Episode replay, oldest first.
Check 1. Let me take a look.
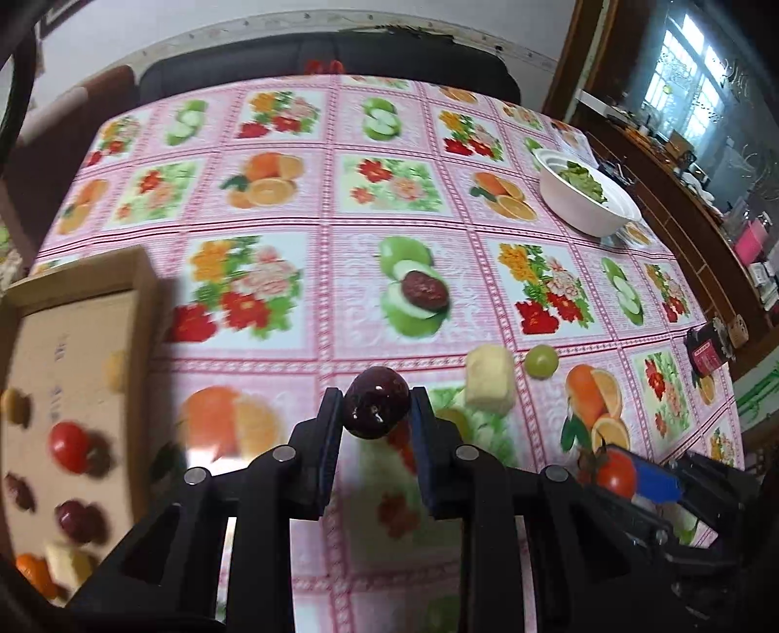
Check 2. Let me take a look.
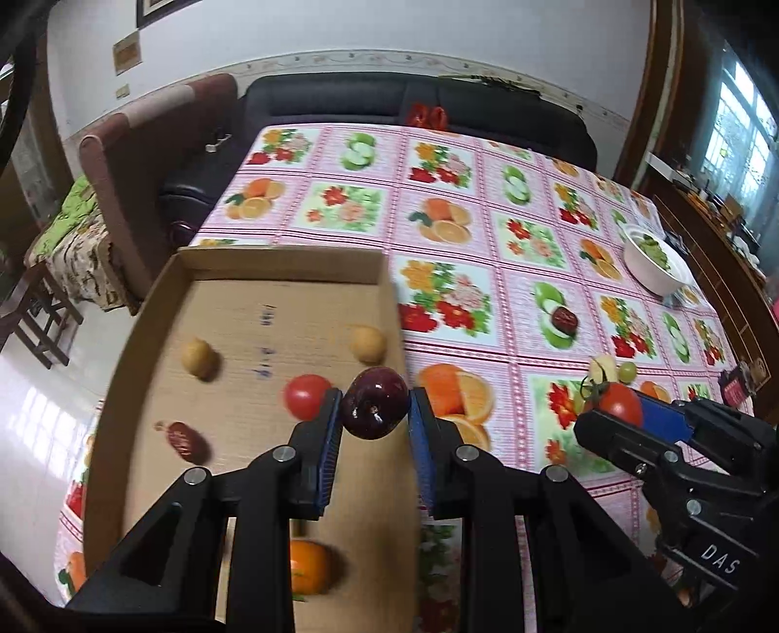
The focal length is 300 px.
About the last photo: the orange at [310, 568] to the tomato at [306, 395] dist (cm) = 10.3
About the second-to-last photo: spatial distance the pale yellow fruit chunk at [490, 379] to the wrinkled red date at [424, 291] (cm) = 6.9
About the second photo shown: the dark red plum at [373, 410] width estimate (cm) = 3.0
